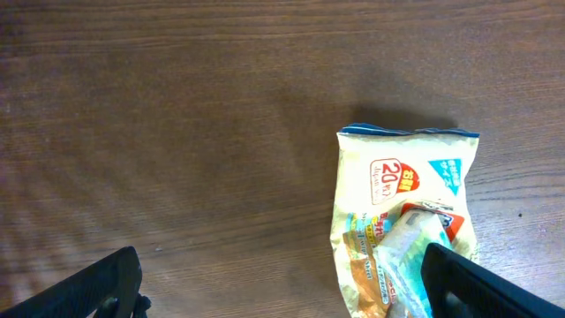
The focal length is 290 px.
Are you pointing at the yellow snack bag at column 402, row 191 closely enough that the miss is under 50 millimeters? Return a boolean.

False

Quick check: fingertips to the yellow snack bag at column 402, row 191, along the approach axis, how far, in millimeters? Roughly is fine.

110

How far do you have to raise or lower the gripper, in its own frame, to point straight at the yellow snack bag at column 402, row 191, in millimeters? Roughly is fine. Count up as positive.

-42

